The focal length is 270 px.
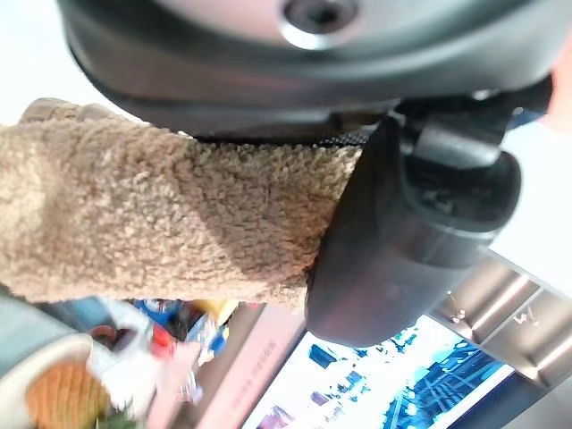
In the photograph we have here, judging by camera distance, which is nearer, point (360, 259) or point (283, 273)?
point (360, 259)

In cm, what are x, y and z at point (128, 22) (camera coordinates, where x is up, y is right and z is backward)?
(3.2, -2.7, -4.3)

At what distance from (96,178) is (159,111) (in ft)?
0.139

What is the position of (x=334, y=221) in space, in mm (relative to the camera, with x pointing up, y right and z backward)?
(1, 10, -76)

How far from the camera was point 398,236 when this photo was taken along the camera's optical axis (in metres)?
0.061

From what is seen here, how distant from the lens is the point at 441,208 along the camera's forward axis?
5.7 cm

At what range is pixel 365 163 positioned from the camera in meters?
0.066

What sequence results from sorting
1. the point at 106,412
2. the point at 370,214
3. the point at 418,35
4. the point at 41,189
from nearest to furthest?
the point at 418,35 < the point at 370,214 < the point at 41,189 < the point at 106,412

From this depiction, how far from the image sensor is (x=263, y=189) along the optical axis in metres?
0.085

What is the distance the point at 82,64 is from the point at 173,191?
40 millimetres

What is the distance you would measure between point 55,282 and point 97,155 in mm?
51

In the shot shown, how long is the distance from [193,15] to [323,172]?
49 mm

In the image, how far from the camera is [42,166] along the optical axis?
0.087 m

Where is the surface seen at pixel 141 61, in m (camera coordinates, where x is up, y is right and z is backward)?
(0.029, -0.028, -0.049)

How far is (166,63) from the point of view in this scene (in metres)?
0.048

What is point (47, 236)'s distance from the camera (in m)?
0.091

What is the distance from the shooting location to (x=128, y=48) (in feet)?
0.153

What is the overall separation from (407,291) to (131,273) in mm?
89

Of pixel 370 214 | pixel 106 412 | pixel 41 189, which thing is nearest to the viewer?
pixel 370 214

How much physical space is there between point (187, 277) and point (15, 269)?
0.202ft

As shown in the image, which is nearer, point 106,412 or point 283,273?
point 283,273

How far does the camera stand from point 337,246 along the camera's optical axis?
0.247ft

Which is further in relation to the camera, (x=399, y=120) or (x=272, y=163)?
(x=272, y=163)
